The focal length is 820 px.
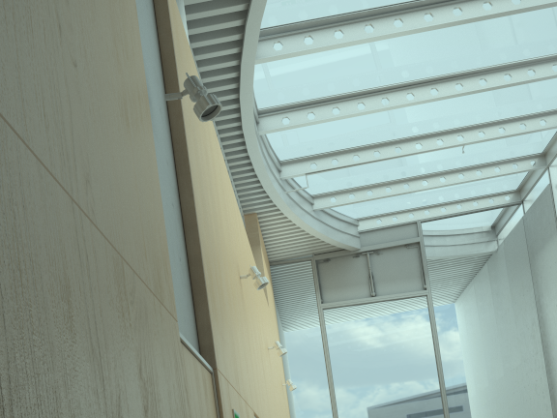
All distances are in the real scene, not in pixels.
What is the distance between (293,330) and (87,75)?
42.2ft

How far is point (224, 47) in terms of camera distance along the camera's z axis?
7994mm

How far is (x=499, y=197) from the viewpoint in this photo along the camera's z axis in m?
15.4

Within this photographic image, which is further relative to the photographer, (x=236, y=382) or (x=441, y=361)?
(x=441, y=361)

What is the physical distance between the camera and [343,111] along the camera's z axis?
34.4 feet

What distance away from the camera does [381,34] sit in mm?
8852

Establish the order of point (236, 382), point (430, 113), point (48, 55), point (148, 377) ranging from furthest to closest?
point (430, 113) > point (236, 382) > point (148, 377) > point (48, 55)

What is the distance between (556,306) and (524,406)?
196 centimetres

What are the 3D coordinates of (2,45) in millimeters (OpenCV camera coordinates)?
(-456, -253, 1557)

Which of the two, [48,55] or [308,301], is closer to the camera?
[48,55]

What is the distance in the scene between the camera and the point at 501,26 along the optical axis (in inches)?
379

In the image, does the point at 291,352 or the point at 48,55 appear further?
the point at 291,352

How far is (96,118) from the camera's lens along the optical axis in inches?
87.4

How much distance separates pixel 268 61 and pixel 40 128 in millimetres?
7305

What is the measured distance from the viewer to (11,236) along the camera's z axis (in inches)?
54.0

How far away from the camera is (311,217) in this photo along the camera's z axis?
13.6 m

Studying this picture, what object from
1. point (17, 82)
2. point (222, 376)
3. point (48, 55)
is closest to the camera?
point (17, 82)

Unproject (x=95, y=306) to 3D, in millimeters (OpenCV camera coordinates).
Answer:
(-391, 207, 1812)

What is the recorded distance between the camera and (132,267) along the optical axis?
7.60 feet

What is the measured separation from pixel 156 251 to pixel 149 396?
2.19 ft

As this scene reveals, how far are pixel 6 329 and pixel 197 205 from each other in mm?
3065

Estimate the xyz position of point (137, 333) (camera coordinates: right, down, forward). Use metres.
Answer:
(-0.37, 0.32, 2.21)

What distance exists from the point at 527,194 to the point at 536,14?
19.7ft
